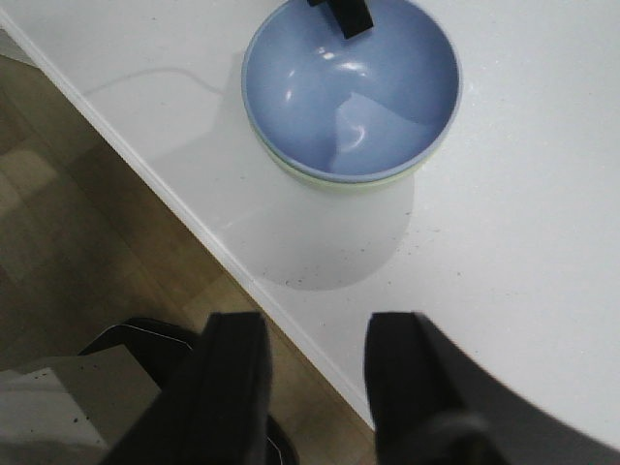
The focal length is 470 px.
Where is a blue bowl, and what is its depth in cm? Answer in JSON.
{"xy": [352, 110], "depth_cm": 35.3}
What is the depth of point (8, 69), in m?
1.41
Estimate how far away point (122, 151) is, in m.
0.36
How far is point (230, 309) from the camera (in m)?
1.13
